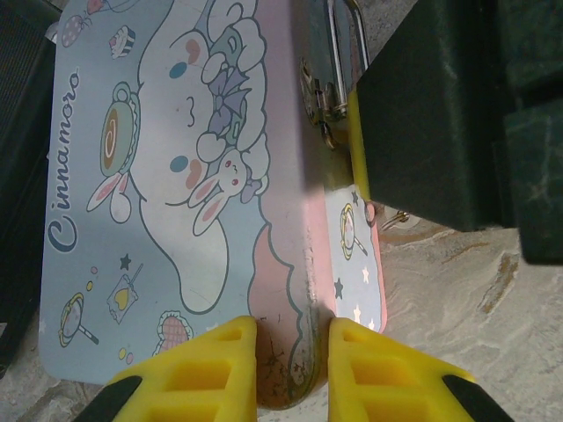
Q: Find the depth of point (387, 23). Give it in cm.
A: About 16cm.
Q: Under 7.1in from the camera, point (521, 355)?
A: Yes.
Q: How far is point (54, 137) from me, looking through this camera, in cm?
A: About 16cm.
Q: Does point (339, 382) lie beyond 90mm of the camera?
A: No.
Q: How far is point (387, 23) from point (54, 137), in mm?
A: About 163mm.
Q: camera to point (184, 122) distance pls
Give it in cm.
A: About 12cm.
